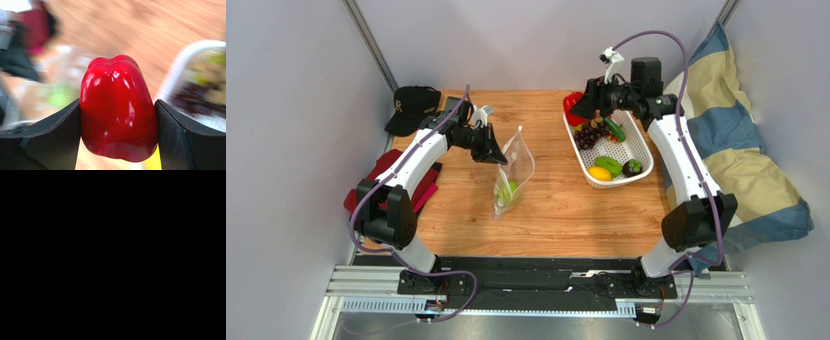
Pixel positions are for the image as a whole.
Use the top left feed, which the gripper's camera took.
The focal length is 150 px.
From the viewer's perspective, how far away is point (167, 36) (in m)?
0.452

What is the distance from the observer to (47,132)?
0.253 ft

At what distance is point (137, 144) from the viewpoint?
4.55 inches

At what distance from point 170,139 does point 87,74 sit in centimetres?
7.5

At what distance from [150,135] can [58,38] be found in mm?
616

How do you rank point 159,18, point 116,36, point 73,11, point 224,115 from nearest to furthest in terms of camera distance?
1. point 224,115
2. point 159,18
3. point 116,36
4. point 73,11

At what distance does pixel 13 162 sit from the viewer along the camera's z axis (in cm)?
5.8

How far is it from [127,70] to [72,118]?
0.054 metres

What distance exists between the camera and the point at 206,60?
0.345 meters

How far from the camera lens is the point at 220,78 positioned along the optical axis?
319 millimetres

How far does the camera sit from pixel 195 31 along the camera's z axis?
0.423m

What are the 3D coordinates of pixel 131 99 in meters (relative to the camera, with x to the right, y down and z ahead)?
(0.013, 0.011, 0.111)

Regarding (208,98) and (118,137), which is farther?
(208,98)

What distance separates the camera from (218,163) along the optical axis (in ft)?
0.180

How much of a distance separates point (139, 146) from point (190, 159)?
49 millimetres

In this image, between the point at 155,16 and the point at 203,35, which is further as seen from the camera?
the point at 155,16

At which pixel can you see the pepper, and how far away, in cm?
[118, 106], 11.2 cm

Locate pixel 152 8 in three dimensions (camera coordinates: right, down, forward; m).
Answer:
(0.130, -0.251, 0.492)
